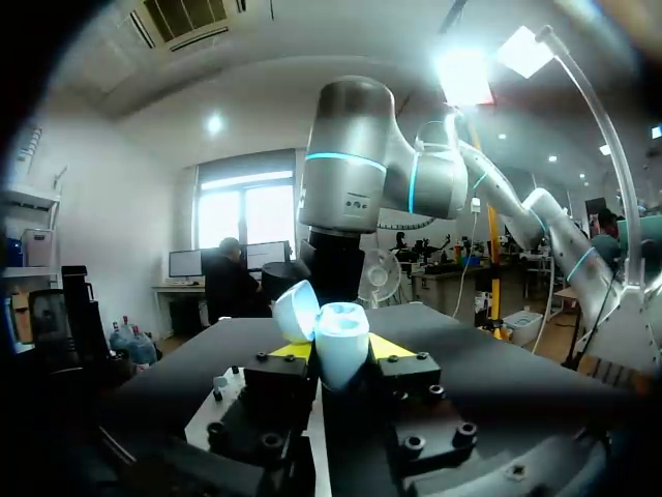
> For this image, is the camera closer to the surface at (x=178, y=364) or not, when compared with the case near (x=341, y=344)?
No.
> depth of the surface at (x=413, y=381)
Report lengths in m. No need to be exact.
Approx. 0.07 m.
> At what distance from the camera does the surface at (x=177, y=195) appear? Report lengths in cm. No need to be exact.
Approx. 255 cm.
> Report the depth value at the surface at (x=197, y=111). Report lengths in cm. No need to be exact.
Approx. 162 cm.
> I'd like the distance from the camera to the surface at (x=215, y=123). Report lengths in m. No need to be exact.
Approx. 1.92 m.
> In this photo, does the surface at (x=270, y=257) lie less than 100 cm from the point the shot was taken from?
No.
